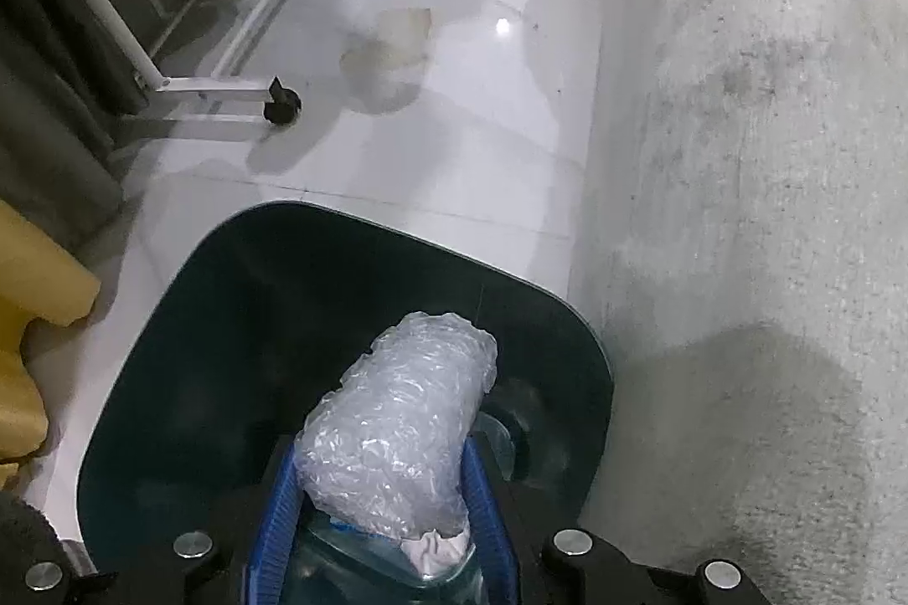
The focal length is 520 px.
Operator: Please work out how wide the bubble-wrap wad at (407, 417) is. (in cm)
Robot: Somewhere near 3.5cm.
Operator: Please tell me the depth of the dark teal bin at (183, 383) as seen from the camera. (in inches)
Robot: Around 11.2in.
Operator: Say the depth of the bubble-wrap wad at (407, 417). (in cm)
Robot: About 11.4cm from the camera.
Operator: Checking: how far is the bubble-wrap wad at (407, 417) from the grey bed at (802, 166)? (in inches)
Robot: ~4.6in
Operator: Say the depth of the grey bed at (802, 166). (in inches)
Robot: Around 3.6in.
